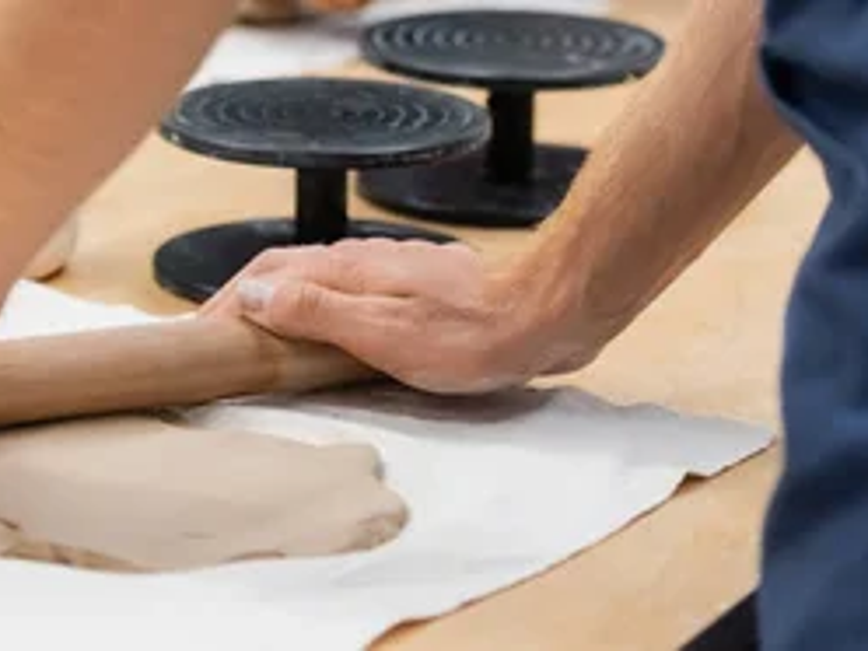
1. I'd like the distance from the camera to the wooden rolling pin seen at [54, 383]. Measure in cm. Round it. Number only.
202
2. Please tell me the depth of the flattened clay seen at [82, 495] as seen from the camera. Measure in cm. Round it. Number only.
195
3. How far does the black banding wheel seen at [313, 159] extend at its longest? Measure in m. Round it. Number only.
0.20
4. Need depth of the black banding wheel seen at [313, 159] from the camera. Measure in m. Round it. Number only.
2.23
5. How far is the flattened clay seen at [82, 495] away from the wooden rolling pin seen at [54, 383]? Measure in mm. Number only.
86
